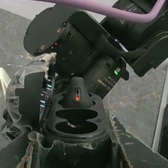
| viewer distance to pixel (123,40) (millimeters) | 319 |
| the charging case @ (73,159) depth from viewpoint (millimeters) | 102 |
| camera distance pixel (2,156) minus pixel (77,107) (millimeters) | -39 |
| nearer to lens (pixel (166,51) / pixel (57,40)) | pixel (57,40) |
